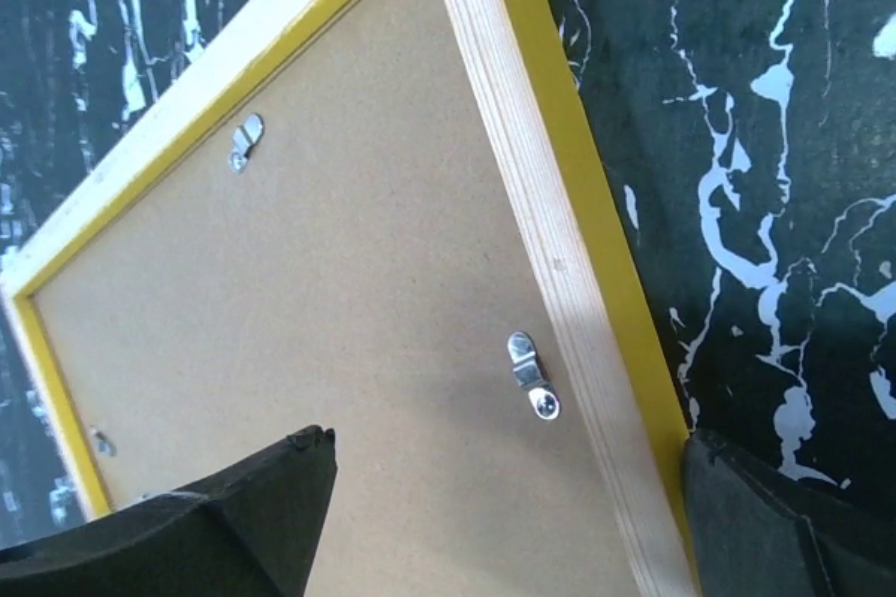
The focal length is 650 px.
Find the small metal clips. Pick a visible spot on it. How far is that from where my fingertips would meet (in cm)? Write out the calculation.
Where the fingertips would meet: at (502, 442), depth: about 14.9 cm
Small metal clips: at (534, 374), depth: about 16.5 cm
Ahead = object depth - fingertip depth = 16.5 - 14.9 = 1.6 cm
Right of the fingertips: about 0.7 cm
Down from the fingertips: about -1.5 cm
Straight-line distance = sqrt(ahead^2 + right^2 + down^2) = sqrt(1.6^2 + 0.7^2 + (-1.5)^2) = 2.3 cm
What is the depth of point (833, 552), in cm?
7.7
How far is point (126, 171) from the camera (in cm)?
24.0
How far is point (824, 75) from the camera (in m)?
0.122
